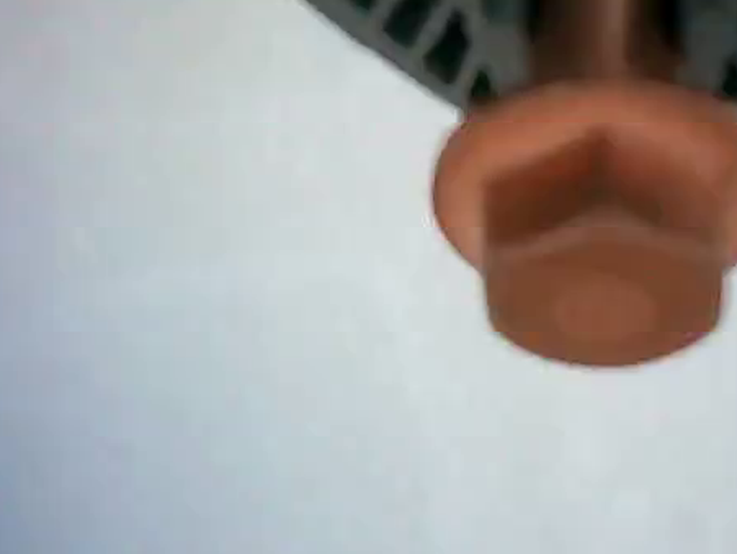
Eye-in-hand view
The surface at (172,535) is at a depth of 25.5 centimeters.
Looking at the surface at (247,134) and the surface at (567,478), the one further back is the surface at (567,478).
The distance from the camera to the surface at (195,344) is 22.5 centimeters.
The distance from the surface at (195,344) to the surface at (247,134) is 6.7 centimeters.
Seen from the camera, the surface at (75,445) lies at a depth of 24.3 centimeters.
